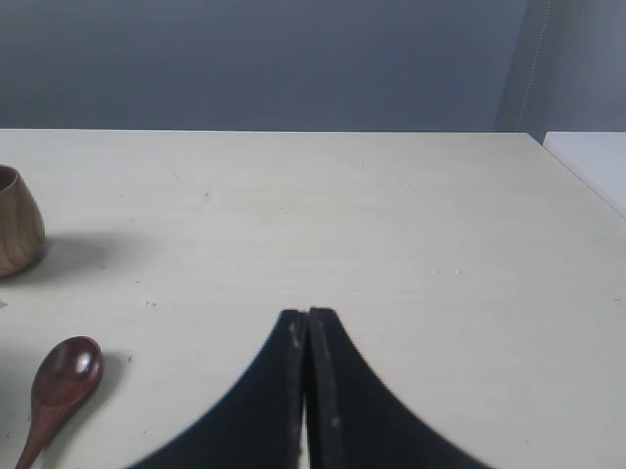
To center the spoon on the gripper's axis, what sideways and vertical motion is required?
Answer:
Left: 0.151 meters, down: 0.131 meters.
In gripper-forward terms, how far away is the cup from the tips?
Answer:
0.260 meters.
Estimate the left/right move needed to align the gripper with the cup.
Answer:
Left: 0.227 meters.
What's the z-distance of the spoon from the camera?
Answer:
0.308 meters.
